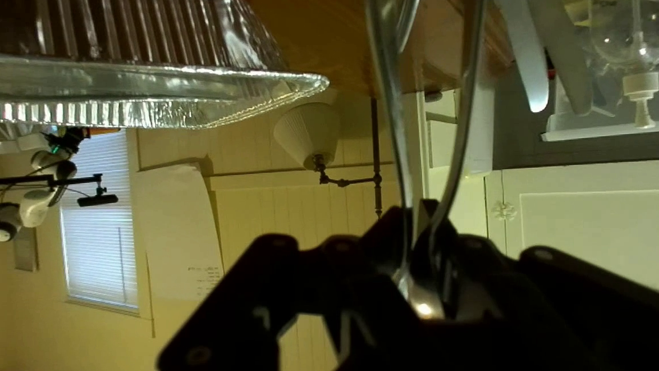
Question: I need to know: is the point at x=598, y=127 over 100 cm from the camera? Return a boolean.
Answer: false

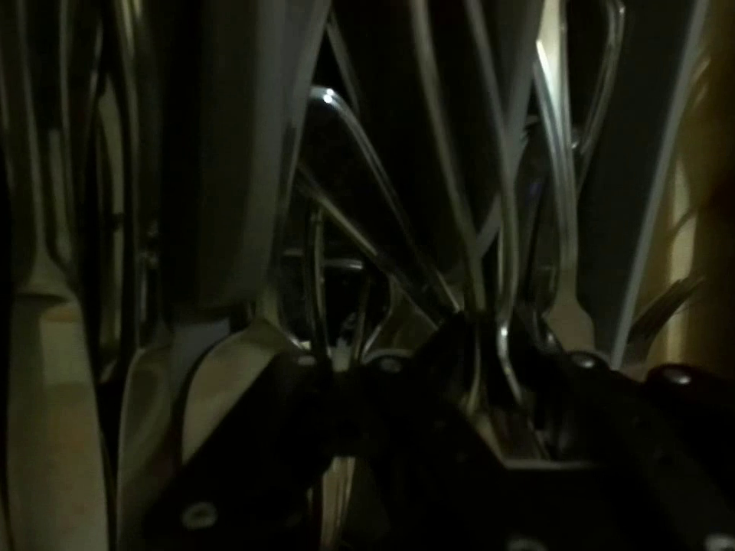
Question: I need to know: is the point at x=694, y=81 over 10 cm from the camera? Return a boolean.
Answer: true

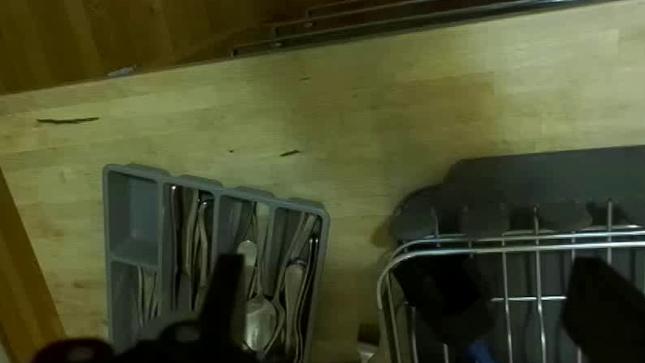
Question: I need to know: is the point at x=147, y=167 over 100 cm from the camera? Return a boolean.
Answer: false

